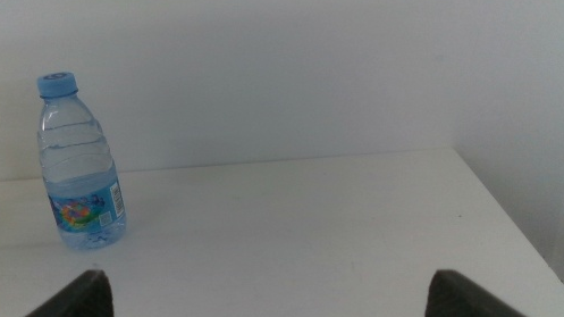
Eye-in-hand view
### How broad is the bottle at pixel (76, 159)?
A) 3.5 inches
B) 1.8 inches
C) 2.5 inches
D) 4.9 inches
C) 2.5 inches

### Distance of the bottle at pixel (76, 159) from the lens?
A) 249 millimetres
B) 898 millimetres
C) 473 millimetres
C) 473 millimetres

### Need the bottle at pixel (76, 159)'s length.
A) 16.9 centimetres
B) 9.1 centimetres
A) 16.9 centimetres

